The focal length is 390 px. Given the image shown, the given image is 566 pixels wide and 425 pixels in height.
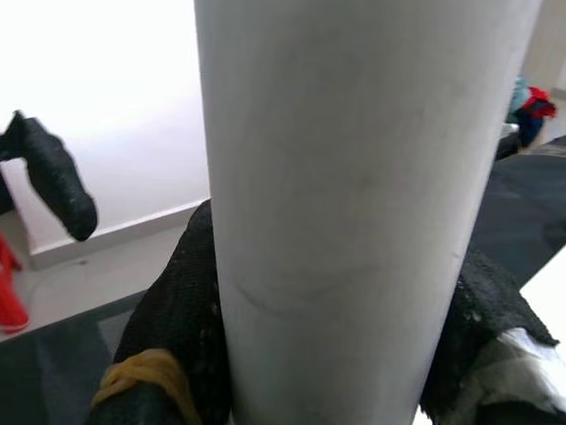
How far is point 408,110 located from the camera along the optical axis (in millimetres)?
47

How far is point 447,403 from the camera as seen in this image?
2.43 inches

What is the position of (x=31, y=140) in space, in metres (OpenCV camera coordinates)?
(-0.128, -0.036, 0.196)

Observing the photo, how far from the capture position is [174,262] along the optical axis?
6.7cm

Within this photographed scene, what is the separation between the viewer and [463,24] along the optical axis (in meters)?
0.04

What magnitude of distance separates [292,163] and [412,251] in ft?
0.07

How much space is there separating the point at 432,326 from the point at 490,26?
40 mm

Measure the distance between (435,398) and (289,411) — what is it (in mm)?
24

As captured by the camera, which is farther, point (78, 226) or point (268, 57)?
point (78, 226)

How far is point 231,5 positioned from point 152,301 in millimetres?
44

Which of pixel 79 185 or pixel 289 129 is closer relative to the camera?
pixel 289 129

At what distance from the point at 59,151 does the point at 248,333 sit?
0.611ft

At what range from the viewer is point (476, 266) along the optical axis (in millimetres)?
65

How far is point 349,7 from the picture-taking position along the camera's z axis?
4.2cm

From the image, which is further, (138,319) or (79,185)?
(79,185)

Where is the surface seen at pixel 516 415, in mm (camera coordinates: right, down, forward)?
(34, 30, 59)

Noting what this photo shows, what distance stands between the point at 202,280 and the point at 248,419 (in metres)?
0.02

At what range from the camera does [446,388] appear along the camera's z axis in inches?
2.43

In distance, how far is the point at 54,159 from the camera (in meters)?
0.19

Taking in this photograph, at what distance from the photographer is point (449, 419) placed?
61mm

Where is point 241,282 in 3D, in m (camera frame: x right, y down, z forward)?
(-0.006, 0.009, 0.053)
